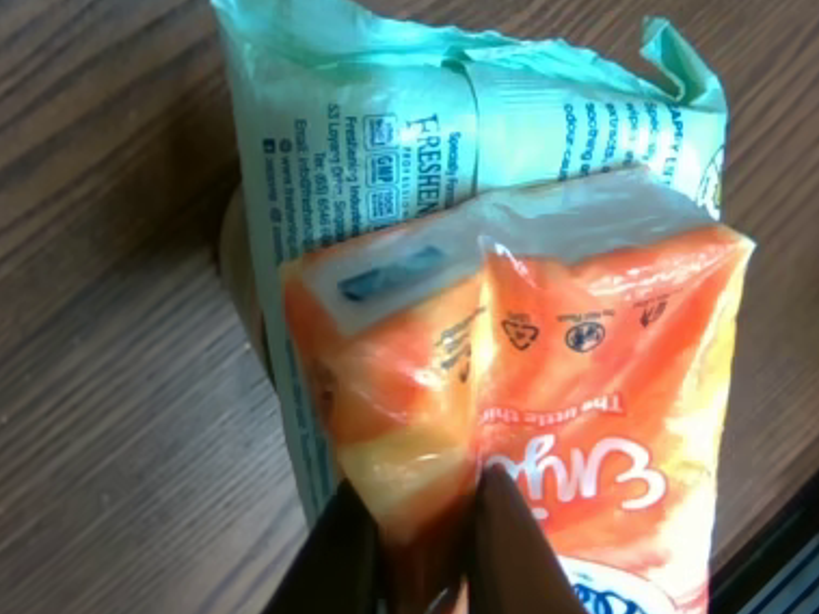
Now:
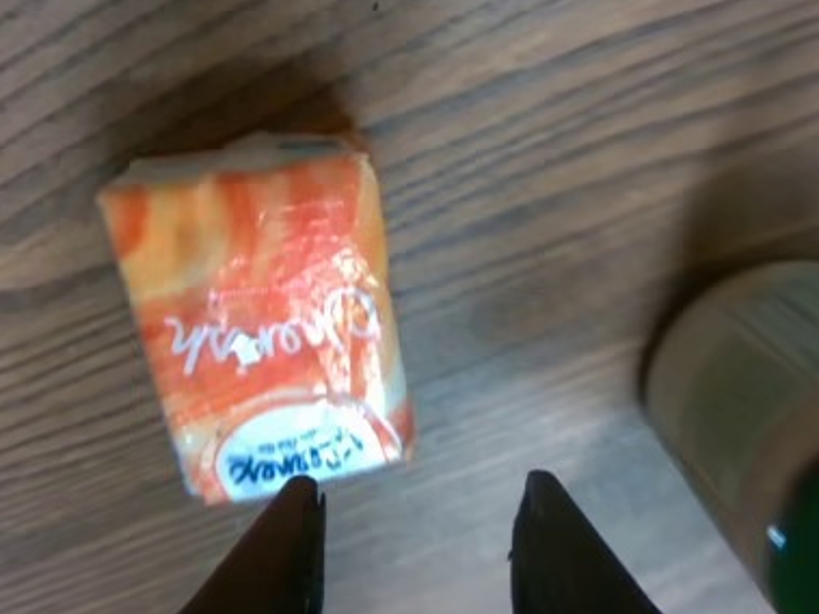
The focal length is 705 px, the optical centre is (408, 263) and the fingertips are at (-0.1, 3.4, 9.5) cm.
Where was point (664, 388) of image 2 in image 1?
[231, 258]
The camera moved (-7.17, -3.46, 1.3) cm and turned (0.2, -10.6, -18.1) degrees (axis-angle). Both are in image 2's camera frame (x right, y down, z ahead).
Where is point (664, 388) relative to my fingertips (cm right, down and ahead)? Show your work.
Match in image 1: (231, 258)
Lens distortion: small
With the camera's turn undone = (231, 258) rotated by (-0.2, 10.6, 18.1) degrees = (372, 227)
Disparity in x = 372 - 664 = -292 px
Pixels from centre = 372 - 408 = -36 px
Depth = (focal length × move right - pixels from centre × move ahead) / disparity = (705 × (-7.17) - (-36) × 1.3) / (-292) = (-5054.85 - (-46.8)) / (-292) = -5008.05 / (-292) = 17.2 cm
Right of the camera = (x - centre x) × depth / focal length = (664 - 408) × 17.2 / 705 = 6.2 cm
Down from the camera = (y - centre y) × depth / focal length = (388 - 263) × 17.2 / 705 = 3.0 cm
From the fingertips = (right, down, depth) - fingertips = (6.2, 3.0, 17.2) - (-0.1, 3.4, 9.5) = (6.3, -0.4, 7.7) cm
Is that point where the fingertips would close? no
